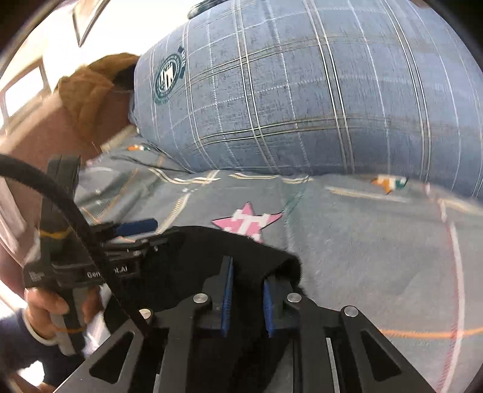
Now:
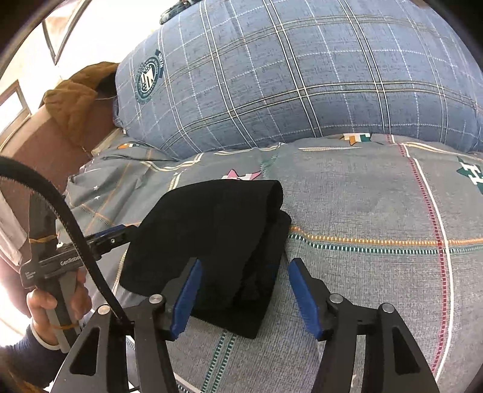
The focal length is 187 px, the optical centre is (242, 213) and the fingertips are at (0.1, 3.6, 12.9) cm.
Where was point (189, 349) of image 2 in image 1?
out of view
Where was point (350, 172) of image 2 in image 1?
[383, 237]
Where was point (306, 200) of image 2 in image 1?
[331, 268]
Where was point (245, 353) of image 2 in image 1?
out of view
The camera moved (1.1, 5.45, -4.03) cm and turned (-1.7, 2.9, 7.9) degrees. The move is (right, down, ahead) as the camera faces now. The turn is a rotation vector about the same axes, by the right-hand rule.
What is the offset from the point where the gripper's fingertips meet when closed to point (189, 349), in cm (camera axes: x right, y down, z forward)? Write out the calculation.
Match in image 1: out of view, so can't triangulate
Estimated depth: about 14.7 cm
Right of the camera: about -5.4 cm
Down from the camera: about 13.8 cm
Offset = (right, down, depth) - fingertips = (-5.4, 13.8, 14.7) - (0.1, 3.6, 12.9) = (-5.5, 10.2, 1.8) cm
Would closing now pinch that exact spot? no
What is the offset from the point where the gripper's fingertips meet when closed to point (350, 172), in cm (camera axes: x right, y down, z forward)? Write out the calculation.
Match in image 1: (383, 237)
Lens distortion: too large to triangulate
Estimated depth: about 21.7 cm
Right of the camera: about 14.6 cm
Down from the camera: about -5.5 cm
Offset = (right, down, depth) - fingertips = (14.6, -5.5, 21.7) - (0.1, 3.6, 12.9) = (14.5, -9.1, 8.8) cm
Would closing now pinch that exact spot? no
